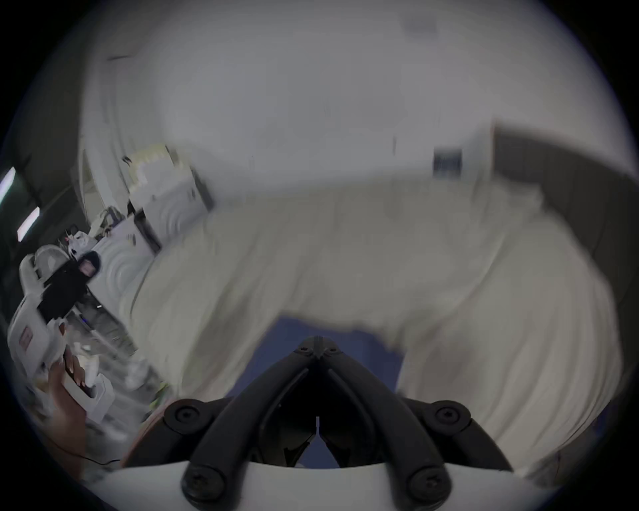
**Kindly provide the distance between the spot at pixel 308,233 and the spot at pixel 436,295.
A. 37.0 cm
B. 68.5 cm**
A

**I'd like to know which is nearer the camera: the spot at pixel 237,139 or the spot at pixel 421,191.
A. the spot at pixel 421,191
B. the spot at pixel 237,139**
A

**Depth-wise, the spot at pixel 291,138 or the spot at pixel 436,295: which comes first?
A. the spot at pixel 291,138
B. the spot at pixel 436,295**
B

